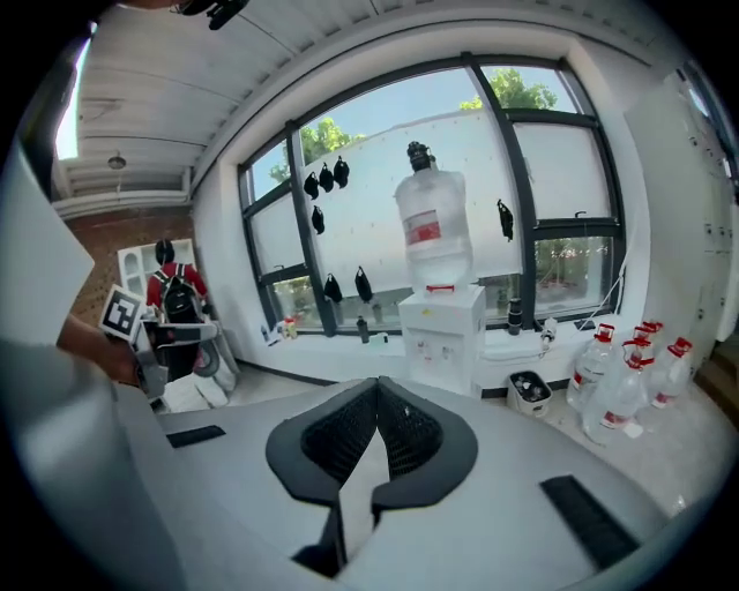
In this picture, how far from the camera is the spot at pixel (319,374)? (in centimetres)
148.6 cm.
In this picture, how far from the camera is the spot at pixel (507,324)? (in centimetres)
110.1 cm.
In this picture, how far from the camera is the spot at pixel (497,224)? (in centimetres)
100.6 cm.
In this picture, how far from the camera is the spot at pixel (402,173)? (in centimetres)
112.0 cm.
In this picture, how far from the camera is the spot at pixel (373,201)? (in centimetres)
125.1 cm.
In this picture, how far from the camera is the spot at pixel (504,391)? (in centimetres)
94.4 cm.
